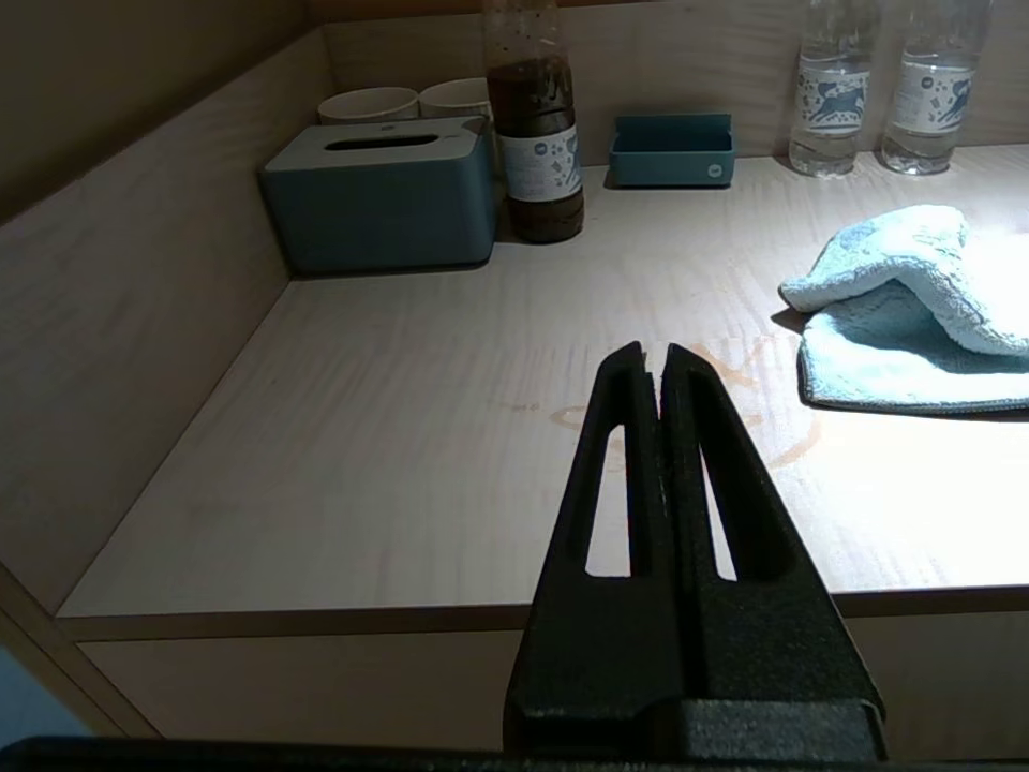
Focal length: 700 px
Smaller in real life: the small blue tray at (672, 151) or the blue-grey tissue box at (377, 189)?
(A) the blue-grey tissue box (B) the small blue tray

B

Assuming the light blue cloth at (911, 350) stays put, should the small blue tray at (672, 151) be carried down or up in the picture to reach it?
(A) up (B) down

B

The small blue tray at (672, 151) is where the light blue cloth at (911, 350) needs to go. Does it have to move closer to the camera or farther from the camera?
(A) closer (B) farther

B

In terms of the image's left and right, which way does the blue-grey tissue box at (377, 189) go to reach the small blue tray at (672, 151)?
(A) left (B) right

B

